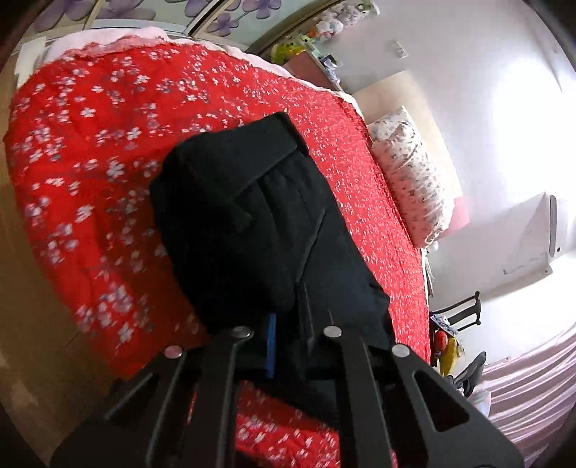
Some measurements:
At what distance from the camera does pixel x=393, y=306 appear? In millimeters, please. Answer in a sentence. The depth of pixel x=393, y=306 is 505mm.
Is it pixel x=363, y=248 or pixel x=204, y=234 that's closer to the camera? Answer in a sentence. Of pixel x=204, y=234 and pixel x=363, y=248, the one nearer the lens is pixel x=204, y=234.
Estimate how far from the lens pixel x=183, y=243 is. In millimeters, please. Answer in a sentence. Pixel x=183, y=243 sits 119mm from the camera.
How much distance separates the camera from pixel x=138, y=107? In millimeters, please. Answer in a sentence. The camera sees pixel x=138, y=107 at a depth of 120mm.
